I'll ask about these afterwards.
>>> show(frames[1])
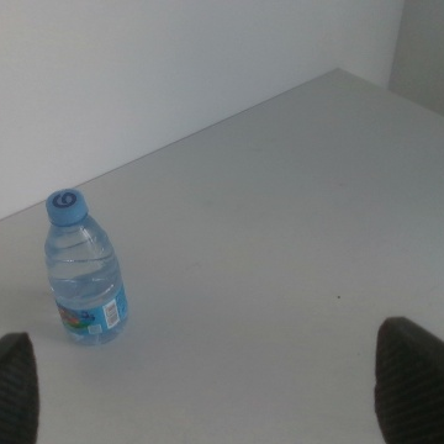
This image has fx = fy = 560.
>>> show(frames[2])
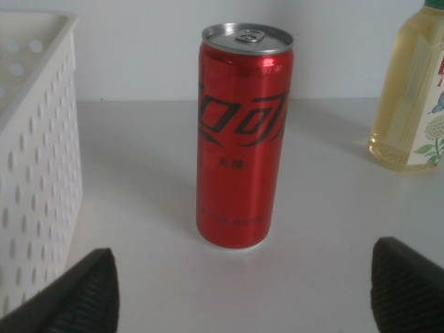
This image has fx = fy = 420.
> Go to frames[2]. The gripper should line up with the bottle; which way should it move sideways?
Right
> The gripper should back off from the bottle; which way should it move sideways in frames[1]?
Right
